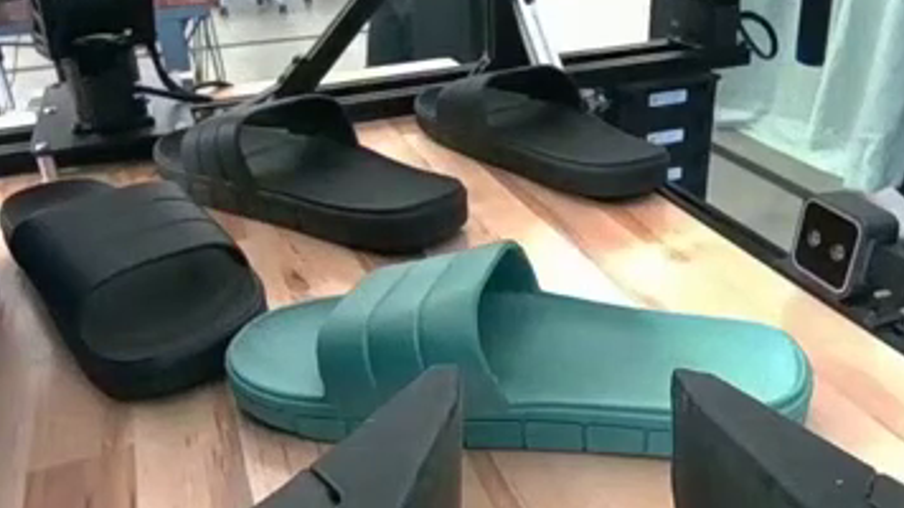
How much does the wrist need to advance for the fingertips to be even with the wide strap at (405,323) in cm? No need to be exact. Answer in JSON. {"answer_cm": 22}
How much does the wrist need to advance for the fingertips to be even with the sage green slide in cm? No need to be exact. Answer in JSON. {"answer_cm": 24}
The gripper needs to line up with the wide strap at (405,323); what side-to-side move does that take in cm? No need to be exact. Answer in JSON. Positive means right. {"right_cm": -5}
